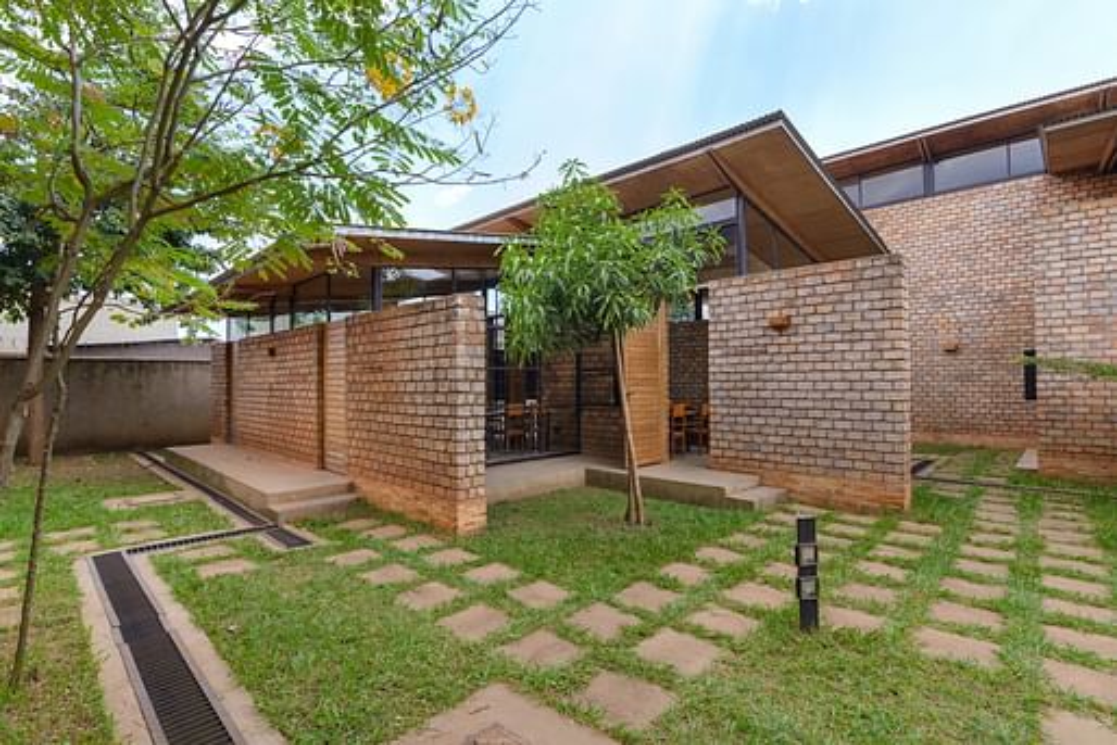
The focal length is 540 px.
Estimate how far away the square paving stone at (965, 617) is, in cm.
290.6
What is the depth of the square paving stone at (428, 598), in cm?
324.6
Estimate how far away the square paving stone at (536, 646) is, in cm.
259.0
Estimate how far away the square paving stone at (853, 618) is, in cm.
287.0
